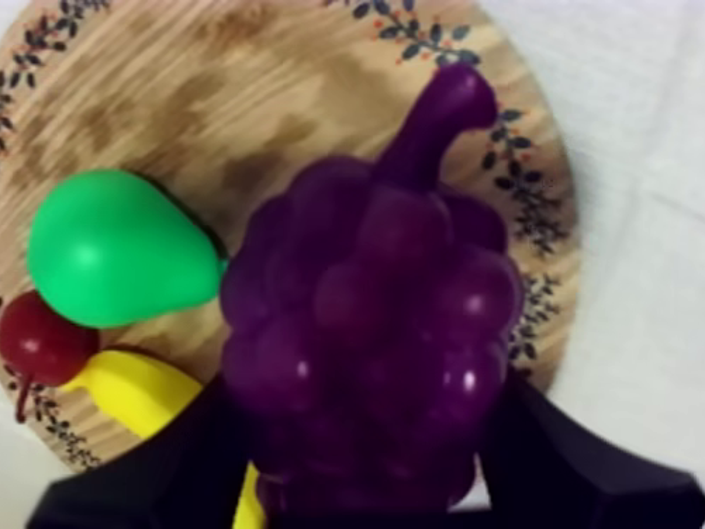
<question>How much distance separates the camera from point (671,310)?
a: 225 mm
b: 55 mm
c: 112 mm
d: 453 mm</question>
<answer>a</answer>
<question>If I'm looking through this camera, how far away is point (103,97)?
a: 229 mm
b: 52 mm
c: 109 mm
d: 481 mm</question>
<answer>a</answer>
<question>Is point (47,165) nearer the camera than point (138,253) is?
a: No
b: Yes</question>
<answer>a</answer>
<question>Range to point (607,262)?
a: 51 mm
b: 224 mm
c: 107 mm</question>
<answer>b</answer>
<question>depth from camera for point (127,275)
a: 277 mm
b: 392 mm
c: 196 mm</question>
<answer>c</answer>
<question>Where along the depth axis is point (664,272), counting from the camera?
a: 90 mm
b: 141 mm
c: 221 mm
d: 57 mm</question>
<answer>c</answer>
